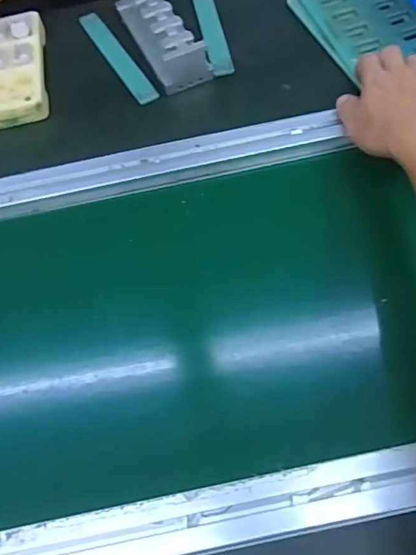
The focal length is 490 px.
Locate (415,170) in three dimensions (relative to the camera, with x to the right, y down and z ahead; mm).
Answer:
(161, -83, 382)

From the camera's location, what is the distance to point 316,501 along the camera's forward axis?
34.4cm

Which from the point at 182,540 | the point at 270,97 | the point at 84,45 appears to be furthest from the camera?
the point at 84,45

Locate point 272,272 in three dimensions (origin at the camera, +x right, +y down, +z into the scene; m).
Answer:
(0.075, -0.006, 0.576)

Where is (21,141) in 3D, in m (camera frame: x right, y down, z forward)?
(-0.215, -0.156, 0.574)

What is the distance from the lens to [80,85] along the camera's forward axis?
1.960 ft

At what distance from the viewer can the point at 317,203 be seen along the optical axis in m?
0.519

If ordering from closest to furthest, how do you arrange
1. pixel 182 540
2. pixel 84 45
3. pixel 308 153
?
1. pixel 182 540
2. pixel 308 153
3. pixel 84 45

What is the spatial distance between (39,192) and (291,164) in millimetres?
265

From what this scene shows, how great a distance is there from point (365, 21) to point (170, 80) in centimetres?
24.8

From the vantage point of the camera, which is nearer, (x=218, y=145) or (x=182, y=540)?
(x=182, y=540)

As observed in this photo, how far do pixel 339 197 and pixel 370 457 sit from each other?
26.5 centimetres

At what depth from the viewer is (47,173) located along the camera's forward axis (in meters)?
0.536

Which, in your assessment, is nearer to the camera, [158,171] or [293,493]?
[293,493]

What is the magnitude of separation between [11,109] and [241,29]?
29.2 centimetres

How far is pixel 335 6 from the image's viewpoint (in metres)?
0.614

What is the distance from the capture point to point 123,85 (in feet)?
1.919

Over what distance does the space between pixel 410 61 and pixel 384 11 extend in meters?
0.168

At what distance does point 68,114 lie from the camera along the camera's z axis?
0.582 m

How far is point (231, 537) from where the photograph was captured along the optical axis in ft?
1.114

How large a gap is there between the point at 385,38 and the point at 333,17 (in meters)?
0.070

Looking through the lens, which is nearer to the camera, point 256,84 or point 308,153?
point 308,153

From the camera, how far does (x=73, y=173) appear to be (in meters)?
0.535
